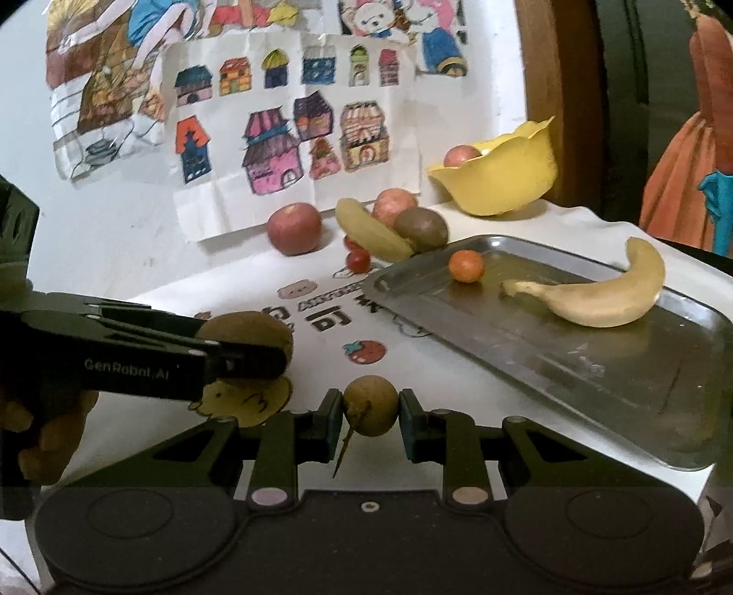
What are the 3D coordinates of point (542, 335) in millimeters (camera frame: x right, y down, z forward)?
(123, 14, 223)

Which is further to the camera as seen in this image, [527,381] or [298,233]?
[298,233]

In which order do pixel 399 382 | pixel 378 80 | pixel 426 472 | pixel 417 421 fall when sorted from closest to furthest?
1. pixel 417 421
2. pixel 426 472
3. pixel 399 382
4. pixel 378 80

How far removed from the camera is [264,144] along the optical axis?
1.235 ft

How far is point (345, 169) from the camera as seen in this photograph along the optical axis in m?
0.448

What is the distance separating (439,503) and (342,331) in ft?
0.694

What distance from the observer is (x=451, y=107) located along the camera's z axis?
0.499 meters

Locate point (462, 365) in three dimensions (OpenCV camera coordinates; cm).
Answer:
(5.9, 3.2, 21.3)

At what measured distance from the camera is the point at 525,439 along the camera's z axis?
0.075 metres

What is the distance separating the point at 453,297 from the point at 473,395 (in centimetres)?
11.3

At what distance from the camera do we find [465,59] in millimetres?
467

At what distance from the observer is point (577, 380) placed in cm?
17.8

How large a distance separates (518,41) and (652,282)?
1.774ft

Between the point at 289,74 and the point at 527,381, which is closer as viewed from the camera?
the point at 527,381

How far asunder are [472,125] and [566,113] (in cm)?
18.3

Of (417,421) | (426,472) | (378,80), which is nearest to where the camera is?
(417,421)

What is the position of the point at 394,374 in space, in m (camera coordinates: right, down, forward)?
(0.015, 0.037, 0.214)

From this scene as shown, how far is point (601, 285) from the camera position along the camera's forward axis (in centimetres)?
21.3

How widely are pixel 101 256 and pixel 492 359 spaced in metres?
0.427

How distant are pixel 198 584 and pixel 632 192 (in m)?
0.905

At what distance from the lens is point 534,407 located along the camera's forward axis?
0.175 m

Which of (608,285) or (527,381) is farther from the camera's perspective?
(608,285)

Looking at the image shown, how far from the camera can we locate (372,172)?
473 mm
